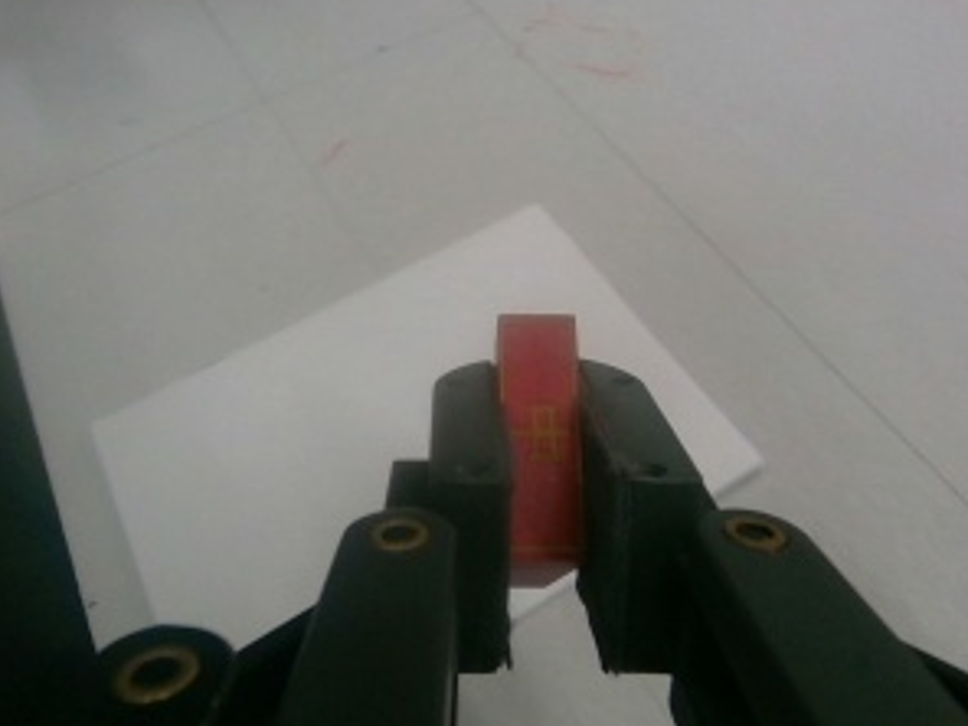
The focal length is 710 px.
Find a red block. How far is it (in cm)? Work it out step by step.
Position in the image: (537, 439)
Edges: (539, 315), (539, 583)
Size in pixels = 583 − 315 = 268 px
True size ≈ 3.8 cm
Distance from the camera = focal length × true size / size in pixels = 710 × 3.8 / 268 = 10.1 cm
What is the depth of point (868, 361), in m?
0.192
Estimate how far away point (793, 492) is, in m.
0.175
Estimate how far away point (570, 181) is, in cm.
23.1
